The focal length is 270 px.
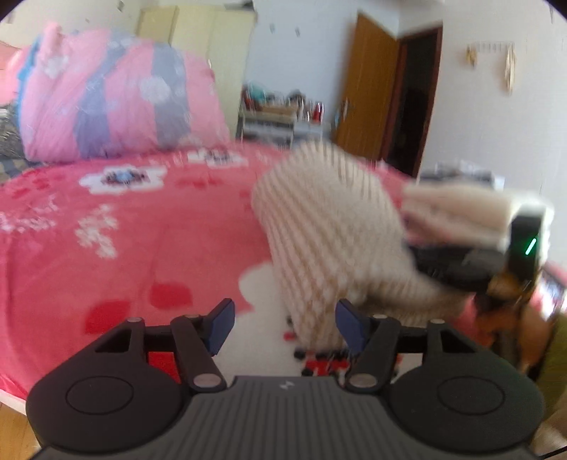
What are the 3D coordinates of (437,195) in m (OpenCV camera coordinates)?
(0.295, -0.095, 0.447)

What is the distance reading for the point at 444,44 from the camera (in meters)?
1.580

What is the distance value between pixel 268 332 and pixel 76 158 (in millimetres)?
890

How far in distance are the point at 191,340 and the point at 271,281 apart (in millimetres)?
212

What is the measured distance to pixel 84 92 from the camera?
1.783 feet

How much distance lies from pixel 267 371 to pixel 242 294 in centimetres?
9.4

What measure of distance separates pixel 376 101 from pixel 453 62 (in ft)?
3.387

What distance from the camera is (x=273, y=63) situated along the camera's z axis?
2.269 metres

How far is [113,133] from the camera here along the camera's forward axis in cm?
69.1

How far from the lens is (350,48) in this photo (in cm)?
228.9

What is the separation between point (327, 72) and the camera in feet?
7.880

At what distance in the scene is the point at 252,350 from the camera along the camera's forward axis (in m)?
0.199

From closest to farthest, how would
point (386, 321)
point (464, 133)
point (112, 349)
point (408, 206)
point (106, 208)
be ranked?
1. point (112, 349)
2. point (386, 321)
3. point (106, 208)
4. point (408, 206)
5. point (464, 133)

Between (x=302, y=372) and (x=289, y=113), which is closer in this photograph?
(x=302, y=372)

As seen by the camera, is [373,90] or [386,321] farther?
[373,90]

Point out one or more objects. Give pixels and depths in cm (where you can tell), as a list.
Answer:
- bedspread (142, 248): 30.3 cm
- checked garment (326, 226)
- striped quilt (117, 96): 63.2 cm
- fleecy sleeve (457, 212): 39.6 cm

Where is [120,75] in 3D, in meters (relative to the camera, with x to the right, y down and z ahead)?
(-0.545, -0.558, 0.617)

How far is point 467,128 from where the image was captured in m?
1.584
